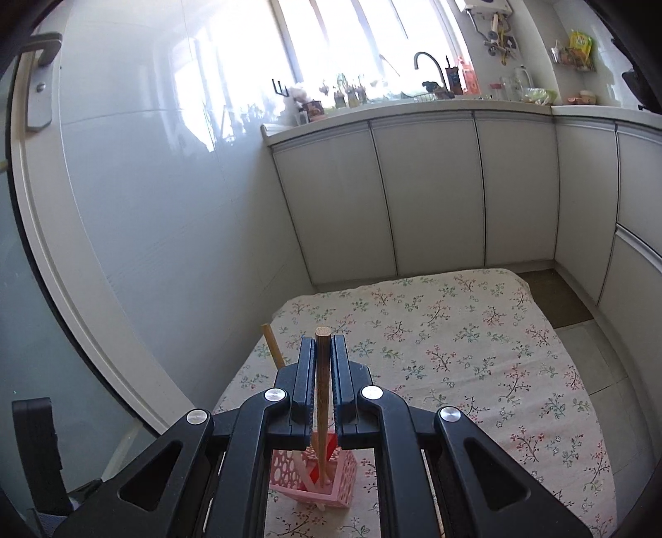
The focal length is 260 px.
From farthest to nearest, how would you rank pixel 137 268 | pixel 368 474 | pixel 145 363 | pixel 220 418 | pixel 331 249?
pixel 331 249
pixel 137 268
pixel 145 363
pixel 368 474
pixel 220 418

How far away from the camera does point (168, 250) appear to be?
1.515 feet

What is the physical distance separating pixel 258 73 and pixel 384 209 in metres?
0.852

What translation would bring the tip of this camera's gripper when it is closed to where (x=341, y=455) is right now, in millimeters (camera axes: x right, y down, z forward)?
(16, 129, 70)

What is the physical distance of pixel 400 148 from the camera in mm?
813

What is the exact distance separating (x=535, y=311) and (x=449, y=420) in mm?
497

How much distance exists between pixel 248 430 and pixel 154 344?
465mm

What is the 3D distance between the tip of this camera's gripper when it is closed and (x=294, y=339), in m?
0.412

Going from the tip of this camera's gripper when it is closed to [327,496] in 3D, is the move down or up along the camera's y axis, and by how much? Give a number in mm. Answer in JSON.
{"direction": "down", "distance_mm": 151}

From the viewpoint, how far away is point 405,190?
88.8 cm

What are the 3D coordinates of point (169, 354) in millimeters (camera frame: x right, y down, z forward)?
(-313, 152, 434)

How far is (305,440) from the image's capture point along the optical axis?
0.065 m

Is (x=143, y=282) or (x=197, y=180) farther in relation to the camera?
(x=197, y=180)

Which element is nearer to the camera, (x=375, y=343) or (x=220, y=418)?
(x=220, y=418)

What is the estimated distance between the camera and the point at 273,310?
0.856m

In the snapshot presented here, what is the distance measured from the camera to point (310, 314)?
1.930 ft

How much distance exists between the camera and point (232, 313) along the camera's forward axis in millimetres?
652

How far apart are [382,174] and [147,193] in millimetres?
782

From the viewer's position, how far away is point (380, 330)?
484 millimetres

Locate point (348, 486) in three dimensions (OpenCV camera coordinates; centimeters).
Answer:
(2.9, 23.9, 22.2)

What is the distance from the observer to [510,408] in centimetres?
25.1

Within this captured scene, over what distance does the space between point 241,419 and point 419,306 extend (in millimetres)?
499

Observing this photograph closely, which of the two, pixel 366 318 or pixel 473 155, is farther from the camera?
pixel 473 155

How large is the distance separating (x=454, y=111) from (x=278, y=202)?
0.776 m

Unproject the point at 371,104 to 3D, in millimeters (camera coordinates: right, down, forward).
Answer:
(280, -1020, 1209)

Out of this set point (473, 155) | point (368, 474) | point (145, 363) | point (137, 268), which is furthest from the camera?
point (473, 155)

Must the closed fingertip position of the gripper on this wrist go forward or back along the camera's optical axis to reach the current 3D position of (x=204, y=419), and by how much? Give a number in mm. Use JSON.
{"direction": "back", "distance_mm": 67}
